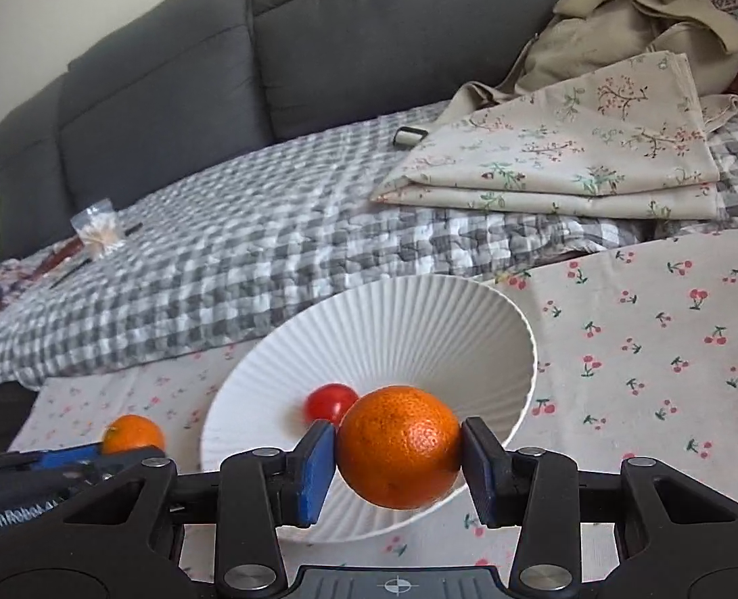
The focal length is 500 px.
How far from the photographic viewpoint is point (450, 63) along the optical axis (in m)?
0.76

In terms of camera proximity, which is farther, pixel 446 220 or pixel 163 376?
pixel 163 376

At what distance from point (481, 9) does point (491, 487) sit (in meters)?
0.82

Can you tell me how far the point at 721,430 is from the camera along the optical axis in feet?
0.69

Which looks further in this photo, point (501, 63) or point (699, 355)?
point (501, 63)

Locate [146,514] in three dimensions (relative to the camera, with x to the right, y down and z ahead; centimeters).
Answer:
(-3.6, 3.4, 7.1)

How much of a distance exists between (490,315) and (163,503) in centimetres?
26.3

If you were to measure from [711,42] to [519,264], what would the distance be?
1.081ft

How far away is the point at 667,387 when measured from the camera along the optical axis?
0.815 feet

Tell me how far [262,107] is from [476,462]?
3.162 feet

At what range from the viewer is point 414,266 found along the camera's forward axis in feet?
1.34

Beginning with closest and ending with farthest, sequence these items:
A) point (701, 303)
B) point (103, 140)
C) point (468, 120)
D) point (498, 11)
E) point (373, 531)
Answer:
point (373, 531)
point (701, 303)
point (468, 120)
point (498, 11)
point (103, 140)

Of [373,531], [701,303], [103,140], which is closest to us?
[373,531]

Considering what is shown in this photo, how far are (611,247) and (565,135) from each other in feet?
0.56

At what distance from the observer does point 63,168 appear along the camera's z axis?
1.09 metres

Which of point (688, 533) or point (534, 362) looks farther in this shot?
point (534, 362)

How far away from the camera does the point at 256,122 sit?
0.94 m

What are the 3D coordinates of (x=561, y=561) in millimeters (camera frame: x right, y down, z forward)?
(25, 35, 58)

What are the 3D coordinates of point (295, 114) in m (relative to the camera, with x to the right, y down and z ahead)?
(-0.139, -0.344, 0.894)

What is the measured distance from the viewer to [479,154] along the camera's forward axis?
1.495 ft

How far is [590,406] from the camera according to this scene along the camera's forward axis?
267 mm

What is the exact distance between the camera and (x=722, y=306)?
0.868 feet

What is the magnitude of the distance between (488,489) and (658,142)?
40.7 cm
